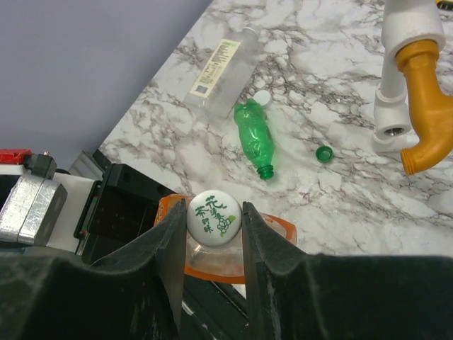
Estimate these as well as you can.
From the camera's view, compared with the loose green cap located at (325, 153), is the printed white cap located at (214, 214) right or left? left
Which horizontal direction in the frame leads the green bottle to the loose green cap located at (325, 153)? right
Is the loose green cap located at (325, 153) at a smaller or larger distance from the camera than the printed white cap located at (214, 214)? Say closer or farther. farther
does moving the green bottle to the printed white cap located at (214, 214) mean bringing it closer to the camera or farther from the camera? closer
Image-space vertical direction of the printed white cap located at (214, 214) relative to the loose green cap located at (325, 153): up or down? down
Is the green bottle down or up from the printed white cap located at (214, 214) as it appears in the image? up
